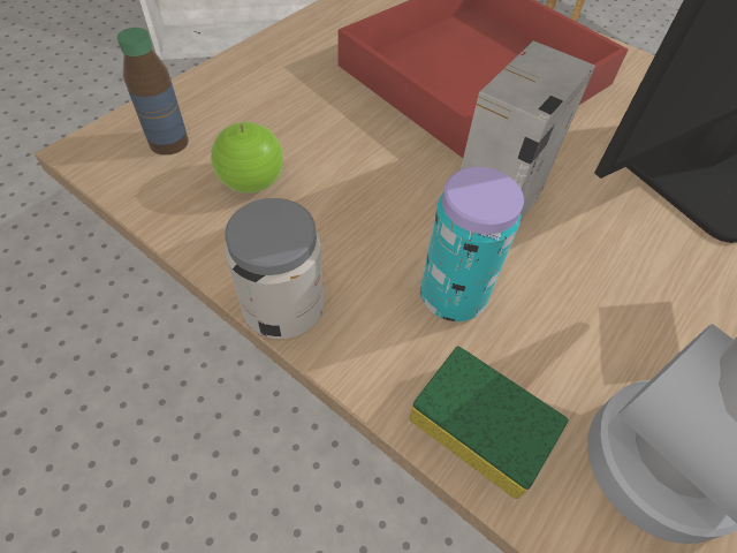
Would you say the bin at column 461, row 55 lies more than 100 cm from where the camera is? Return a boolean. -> false
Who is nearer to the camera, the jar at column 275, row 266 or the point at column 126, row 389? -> jar at column 275, row 266
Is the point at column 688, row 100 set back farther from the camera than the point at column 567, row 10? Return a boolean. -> false
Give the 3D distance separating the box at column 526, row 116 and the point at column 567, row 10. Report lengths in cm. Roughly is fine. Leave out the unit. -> 210
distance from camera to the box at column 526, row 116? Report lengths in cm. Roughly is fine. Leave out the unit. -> 43
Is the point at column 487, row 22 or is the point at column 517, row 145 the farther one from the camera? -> point at column 487, row 22
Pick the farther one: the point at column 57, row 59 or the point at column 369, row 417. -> point at column 57, row 59
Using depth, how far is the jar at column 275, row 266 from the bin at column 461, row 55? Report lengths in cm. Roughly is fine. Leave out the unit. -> 52
